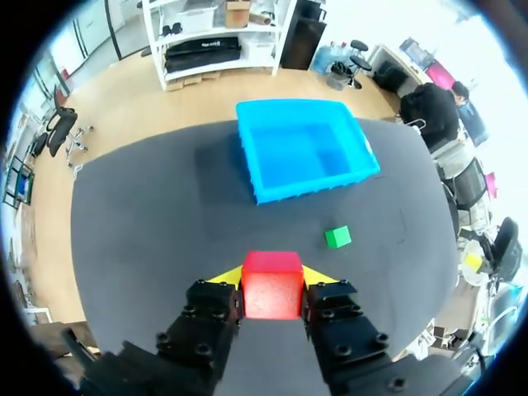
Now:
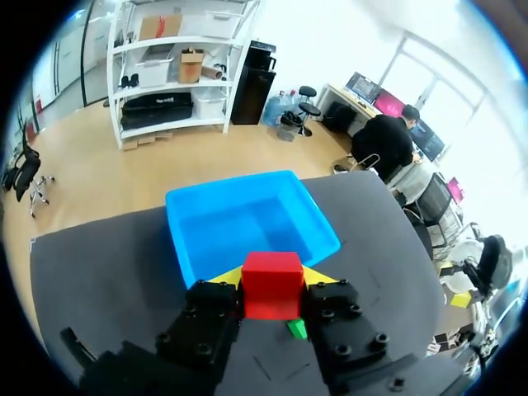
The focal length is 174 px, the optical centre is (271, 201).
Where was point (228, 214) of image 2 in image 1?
[286, 130]
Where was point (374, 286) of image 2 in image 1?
[401, 227]
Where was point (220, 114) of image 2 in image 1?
[269, 57]
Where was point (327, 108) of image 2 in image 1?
[378, 65]
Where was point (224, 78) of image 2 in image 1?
[273, 24]
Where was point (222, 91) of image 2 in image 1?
[271, 36]
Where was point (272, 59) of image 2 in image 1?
[322, 11]
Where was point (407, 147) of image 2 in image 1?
[453, 121]
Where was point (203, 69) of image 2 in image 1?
[251, 16]
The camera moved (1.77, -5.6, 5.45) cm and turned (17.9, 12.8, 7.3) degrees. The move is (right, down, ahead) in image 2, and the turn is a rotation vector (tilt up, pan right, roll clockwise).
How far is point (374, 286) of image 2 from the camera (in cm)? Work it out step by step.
In image 1: (401, 227)
Lens distortion: too large to triangulate
Depth ≈ 30.7 cm
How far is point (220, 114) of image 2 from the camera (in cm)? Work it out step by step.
In image 1: (269, 57)
Lens distortion: too large to triangulate
Depth ≈ 149.5 cm
